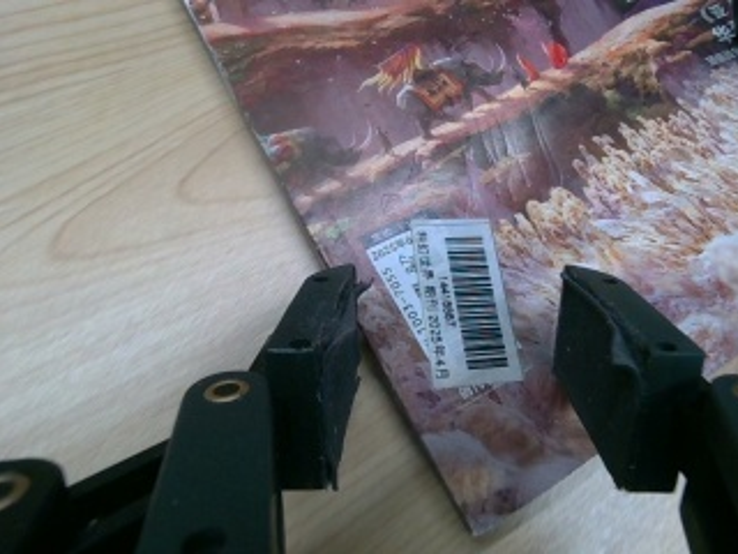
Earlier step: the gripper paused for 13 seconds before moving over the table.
1. Depth reading at the surface at (194, 292) (mm)? A rough figure will do. Format: JSON
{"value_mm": 115}
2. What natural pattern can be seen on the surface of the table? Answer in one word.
Woodgrain
3. Determine the distance from the white barcode sticker located at (467, 303) to the surface at (107, 72). Give it in mm. A rough figure will do. Format: JSON
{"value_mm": 115}
4. the depth at the white barcode sticker located at (467, 303) (mm)? A rough figure will do. Format: JSON
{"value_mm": 98}
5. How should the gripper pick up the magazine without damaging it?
Gently, without creasing the cover
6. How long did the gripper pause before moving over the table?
13 seconds
7. Which one is closer to the lens, the surface at (289, 26) or the surface at (443, 444), in this image? Format: JSON
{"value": "surface at (443, 444)"}
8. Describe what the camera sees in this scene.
A magazine with a colourful fantasy-style cover lies at an angle on a light wooden table. A white label with a barcode is stuck near its lower corner. Two black gripper fingers reach in from the left and right, open over the magazine.
